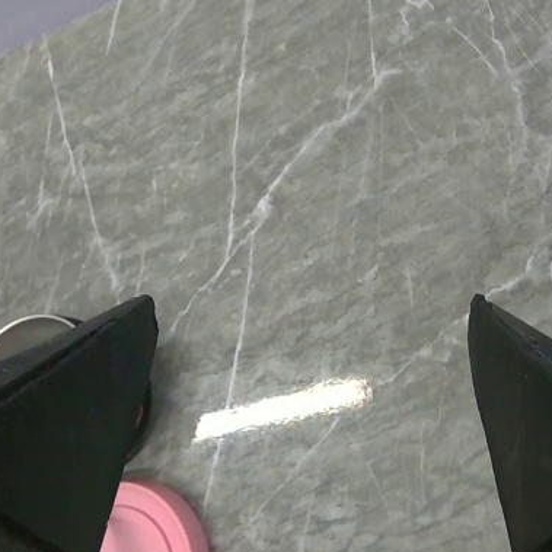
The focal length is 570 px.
the pink lid near [153, 551] lateral side = left
